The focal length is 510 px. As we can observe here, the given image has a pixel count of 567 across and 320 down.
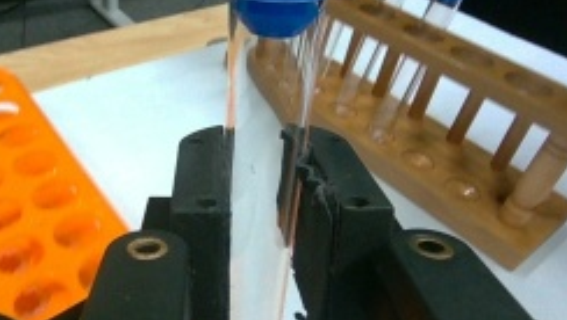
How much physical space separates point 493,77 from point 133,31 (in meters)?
0.321

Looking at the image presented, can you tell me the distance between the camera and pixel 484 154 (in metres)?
0.336

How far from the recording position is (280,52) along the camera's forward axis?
0.222ft

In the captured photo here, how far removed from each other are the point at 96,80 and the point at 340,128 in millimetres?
174

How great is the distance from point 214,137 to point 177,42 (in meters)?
0.385

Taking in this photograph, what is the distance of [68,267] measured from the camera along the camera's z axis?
0.168m

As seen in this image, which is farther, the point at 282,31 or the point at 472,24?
the point at 472,24

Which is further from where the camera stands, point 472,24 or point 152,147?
point 472,24

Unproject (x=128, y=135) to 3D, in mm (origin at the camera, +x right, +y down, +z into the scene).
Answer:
(-97, -15, 306)

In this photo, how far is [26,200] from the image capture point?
187mm

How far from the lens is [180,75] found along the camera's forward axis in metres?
0.372

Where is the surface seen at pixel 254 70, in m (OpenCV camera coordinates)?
(-0.004, -0.012, 0.069)

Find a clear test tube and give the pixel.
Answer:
(254, 107)

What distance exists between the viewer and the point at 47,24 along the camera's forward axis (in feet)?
5.463

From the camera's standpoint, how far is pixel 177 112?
1.099 feet

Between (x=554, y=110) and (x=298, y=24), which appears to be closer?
(x=298, y=24)

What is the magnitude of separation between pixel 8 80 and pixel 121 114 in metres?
0.084

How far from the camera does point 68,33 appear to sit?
1.645m
